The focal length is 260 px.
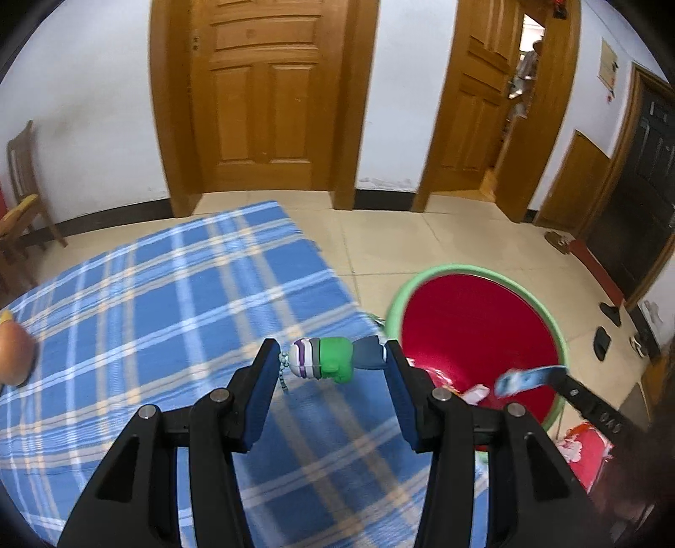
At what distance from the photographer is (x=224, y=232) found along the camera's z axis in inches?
11.43

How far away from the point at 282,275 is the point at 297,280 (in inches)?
0.66

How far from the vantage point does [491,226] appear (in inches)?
57.34

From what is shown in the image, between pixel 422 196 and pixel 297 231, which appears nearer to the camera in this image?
pixel 297 231

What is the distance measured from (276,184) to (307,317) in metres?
1.37

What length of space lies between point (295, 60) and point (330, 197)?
0.80m

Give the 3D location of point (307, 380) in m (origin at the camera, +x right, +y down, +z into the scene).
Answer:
(-0.020, 0.074, 0.179)

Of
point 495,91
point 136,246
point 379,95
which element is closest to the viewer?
point 136,246

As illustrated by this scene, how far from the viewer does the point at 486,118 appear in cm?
131.9

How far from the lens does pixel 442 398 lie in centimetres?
7.0

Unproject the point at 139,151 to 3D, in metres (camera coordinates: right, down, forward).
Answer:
(-0.961, -0.631, 0.889)

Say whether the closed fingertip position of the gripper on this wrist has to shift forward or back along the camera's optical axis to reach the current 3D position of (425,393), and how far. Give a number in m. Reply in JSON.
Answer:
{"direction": "back", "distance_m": 0.055}

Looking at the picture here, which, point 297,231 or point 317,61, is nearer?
point 297,231

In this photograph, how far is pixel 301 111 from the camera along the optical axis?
1117mm

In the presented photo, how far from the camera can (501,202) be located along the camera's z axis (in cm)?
167.8

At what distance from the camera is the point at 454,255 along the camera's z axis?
47.12 inches

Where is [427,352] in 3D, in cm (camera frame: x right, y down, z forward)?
(16.7, 13.1, 43.2)

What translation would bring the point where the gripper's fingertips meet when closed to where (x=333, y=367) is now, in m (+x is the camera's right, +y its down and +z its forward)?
(0.000, 0.001, -0.029)

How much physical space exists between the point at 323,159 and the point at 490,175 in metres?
1.56

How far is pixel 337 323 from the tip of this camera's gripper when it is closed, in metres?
0.09

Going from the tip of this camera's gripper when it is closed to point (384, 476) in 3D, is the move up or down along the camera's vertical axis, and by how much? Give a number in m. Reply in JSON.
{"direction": "down", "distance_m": 0.096}

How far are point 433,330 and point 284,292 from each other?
0.877 feet

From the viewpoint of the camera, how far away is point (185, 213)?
1.21 metres

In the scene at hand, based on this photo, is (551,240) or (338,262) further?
(551,240)

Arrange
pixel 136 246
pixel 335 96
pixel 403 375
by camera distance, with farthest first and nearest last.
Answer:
1. pixel 335 96
2. pixel 136 246
3. pixel 403 375

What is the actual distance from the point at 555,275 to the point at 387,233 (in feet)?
3.75

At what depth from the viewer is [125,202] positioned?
106.3 centimetres
